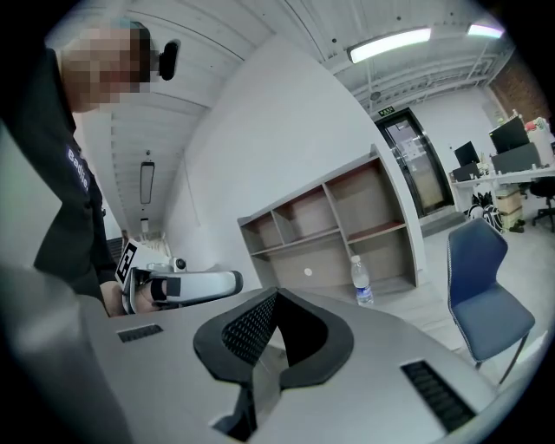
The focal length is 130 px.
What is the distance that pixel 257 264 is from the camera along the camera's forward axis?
878 millimetres

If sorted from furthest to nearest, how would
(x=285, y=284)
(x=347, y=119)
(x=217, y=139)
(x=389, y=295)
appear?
(x=217, y=139), (x=285, y=284), (x=347, y=119), (x=389, y=295)

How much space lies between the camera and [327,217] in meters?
0.660

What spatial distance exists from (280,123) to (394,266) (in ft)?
3.364

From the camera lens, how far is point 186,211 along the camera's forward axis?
5.771ft

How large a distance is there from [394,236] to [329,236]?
0.317 m

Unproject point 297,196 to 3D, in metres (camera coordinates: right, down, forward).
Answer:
(0.095, -0.124, 0.604)

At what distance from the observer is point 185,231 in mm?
1934

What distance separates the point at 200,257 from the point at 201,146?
1.467 metres

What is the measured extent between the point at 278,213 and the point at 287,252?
0.279 meters

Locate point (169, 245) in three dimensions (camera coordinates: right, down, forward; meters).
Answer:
(-3.094, 0.662, 3.094)

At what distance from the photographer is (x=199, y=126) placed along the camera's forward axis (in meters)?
1.299

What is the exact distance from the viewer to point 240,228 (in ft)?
2.876

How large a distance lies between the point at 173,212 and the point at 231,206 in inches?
84.26

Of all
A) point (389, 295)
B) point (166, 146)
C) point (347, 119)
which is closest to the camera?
point (389, 295)

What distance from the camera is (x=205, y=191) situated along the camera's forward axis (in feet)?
4.366

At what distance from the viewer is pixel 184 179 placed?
1715 mm

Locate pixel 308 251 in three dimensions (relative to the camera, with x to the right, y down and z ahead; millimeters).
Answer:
(181, 169, 757)

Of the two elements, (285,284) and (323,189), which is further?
(285,284)

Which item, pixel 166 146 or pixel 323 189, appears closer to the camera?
pixel 323 189

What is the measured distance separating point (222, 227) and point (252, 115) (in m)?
1.010

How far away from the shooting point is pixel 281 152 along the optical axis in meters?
0.741

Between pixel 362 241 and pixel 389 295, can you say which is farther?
pixel 362 241
